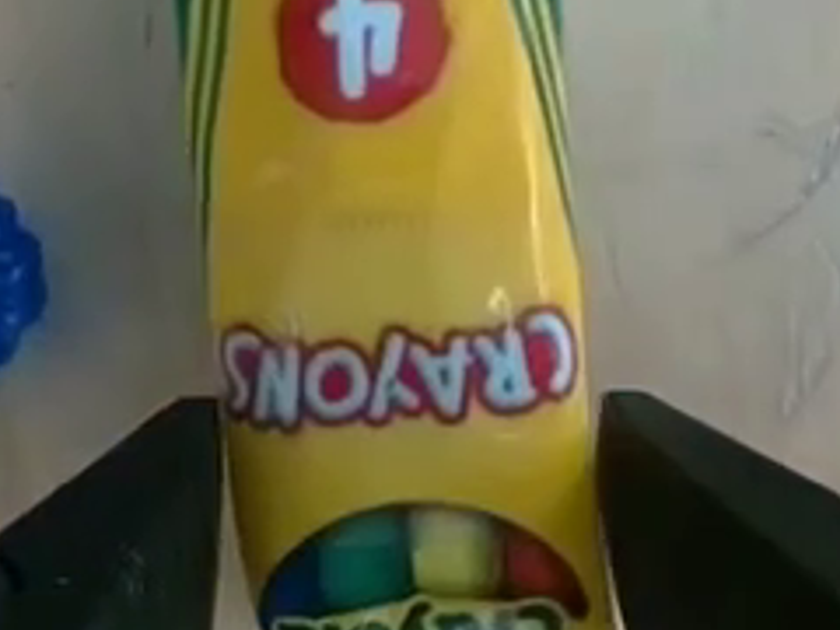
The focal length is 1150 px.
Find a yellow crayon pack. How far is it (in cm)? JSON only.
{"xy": [386, 169], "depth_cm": 9.7}
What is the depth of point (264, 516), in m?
0.10
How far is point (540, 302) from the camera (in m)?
0.10
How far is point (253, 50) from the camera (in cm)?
10.0
